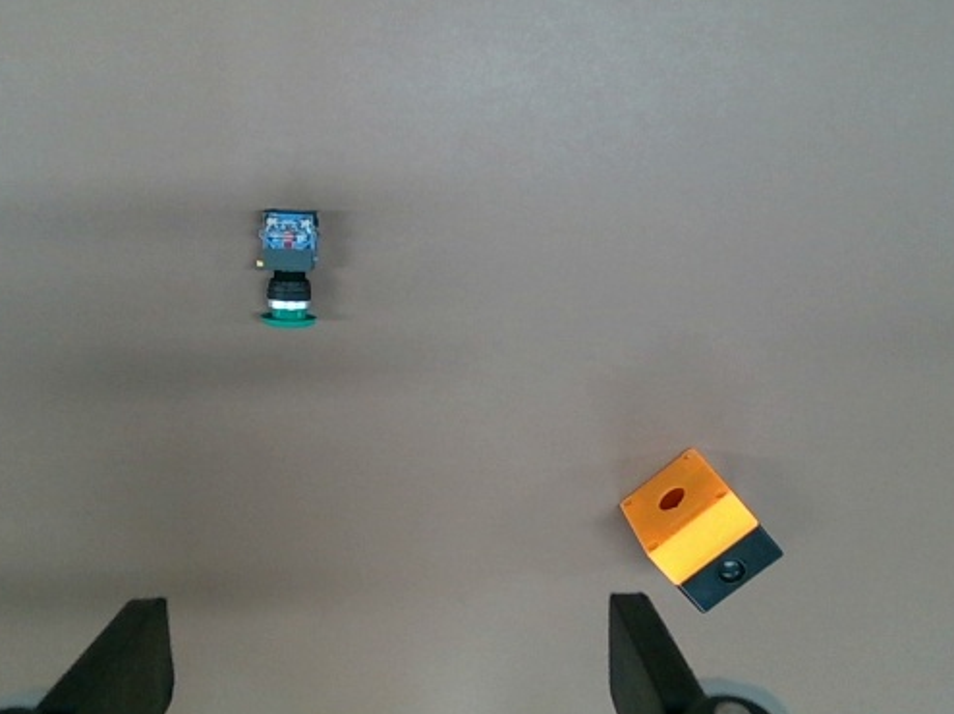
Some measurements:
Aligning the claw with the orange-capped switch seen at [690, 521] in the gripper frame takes 0.184 m to the right and 0.105 m down.
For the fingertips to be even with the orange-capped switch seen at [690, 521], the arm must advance 0.329 m.
